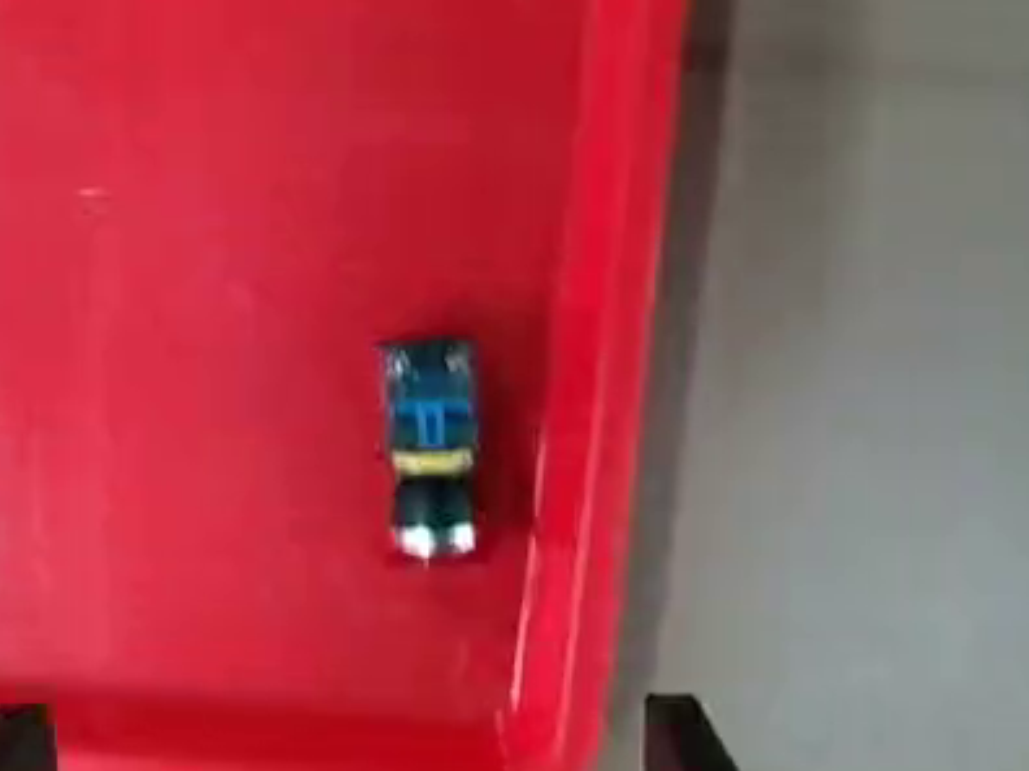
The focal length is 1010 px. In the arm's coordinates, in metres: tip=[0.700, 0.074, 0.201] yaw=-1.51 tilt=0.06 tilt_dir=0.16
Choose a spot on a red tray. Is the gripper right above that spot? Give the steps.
Red tray: at (245, 66)
Going straight down, the gripper lands at: (392, 500)
Error right in the picture ≈ -0.048 m
Error up in the picture ≈ 0.142 m
Picture right, in the arm's axes = (cos(yaw), sin(yaw)) = (cos(-1.51), sin(-1.51)) = (0.061, -0.998)
Picture up, in the arm's axes = (-sin(yaw), cos(yaw)) = (0.998, 0.061)
Move = error right × picture right + error up × picture up = -0.048 × (0.061, -0.998) + 0.142 × (0.998, 0.061) = (0.139, 0.057) m
Target = tip + move = (0.700, 0.074) + (0.139, 0.057) = (0.839, 0.131) m
Distance to move = √(0.139² + 0.057²) = 0.150 m
Lined up (within 0.02 m)? 0.150 ≥ 0.02, so no
